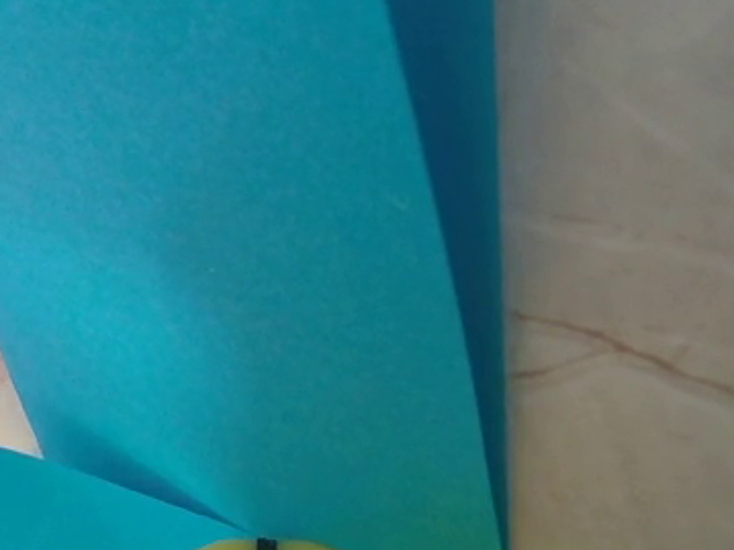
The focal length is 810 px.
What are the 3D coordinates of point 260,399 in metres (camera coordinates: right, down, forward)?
(-0.011, 0.013, 0.081)

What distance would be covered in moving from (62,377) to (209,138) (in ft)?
0.210

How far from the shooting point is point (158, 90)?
67mm

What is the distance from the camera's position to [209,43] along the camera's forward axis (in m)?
0.060

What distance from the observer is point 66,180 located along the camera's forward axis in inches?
3.37

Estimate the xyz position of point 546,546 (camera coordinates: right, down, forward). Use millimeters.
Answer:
(14, 21, 64)

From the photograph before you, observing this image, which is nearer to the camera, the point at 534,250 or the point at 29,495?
the point at 534,250

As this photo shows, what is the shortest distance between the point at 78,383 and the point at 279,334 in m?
0.052

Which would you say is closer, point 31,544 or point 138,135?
point 138,135

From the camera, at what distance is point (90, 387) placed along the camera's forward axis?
0.109 metres

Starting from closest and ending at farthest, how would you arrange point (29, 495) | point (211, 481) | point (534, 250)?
point (534, 250)
point (211, 481)
point (29, 495)

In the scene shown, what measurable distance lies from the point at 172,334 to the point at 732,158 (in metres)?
0.060

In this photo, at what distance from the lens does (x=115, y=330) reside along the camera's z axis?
3.74 inches

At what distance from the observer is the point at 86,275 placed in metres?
0.093

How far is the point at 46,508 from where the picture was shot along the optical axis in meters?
0.117

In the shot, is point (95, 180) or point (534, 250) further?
point (95, 180)

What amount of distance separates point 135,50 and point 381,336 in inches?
1.26

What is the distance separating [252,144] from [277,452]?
3.5 centimetres

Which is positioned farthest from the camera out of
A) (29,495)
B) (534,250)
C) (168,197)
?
(29,495)

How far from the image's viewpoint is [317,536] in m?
0.087

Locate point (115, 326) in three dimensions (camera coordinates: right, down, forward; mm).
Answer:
(-30, 6, 94)

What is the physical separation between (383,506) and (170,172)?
3.7 cm

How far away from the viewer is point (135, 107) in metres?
0.071
